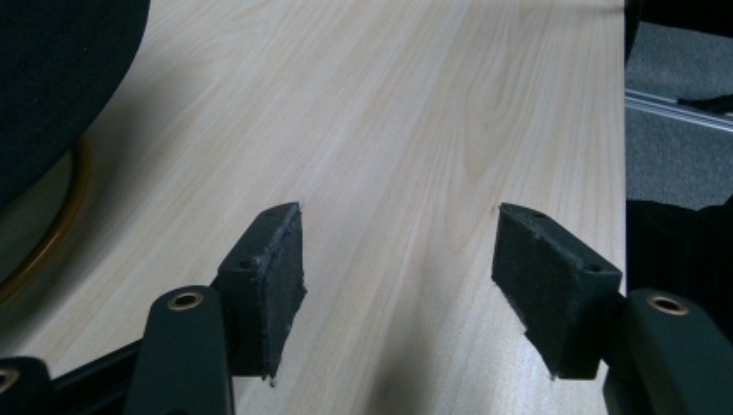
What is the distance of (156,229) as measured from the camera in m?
0.167

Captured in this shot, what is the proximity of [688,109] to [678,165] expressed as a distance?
0.870 ft

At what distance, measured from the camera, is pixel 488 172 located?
7.32 inches

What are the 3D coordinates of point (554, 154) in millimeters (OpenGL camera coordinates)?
(96, 27, -193)

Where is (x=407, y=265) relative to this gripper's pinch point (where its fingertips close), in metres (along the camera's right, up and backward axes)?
(0.007, -0.017, -0.044)

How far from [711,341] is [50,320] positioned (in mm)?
197

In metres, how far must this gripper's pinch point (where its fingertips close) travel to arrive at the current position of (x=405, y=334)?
0.049

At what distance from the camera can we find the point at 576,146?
0.196 metres

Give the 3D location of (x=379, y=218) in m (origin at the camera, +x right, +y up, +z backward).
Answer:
(0.006, -0.005, -0.170)

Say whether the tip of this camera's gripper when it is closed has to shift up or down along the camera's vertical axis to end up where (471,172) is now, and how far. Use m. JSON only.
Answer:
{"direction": "up", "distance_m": 0.025}

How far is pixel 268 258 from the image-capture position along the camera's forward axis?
0.248ft

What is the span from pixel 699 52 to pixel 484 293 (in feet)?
5.714

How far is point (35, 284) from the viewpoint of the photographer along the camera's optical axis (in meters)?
0.152

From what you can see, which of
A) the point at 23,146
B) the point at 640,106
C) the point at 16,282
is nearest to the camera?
the point at 23,146

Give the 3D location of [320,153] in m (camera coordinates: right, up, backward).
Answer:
(-0.024, 0.028, -0.192)

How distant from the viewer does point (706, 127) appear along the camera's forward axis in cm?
111.9

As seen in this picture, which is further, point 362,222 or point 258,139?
point 258,139

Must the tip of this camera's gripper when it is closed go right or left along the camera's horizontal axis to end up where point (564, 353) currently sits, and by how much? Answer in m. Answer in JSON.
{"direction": "right", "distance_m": 0.031}

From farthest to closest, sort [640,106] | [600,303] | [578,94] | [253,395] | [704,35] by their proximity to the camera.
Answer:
[704,35] → [640,106] → [578,94] → [253,395] → [600,303]

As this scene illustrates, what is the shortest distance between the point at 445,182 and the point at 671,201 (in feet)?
3.578

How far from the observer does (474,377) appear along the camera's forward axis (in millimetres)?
133

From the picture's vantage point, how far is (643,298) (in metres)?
0.067

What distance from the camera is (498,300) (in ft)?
0.489

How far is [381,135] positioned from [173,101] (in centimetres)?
12.2

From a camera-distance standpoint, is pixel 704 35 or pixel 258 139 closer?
pixel 258 139

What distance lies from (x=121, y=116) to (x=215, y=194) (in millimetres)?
84

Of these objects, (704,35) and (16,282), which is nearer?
(16,282)
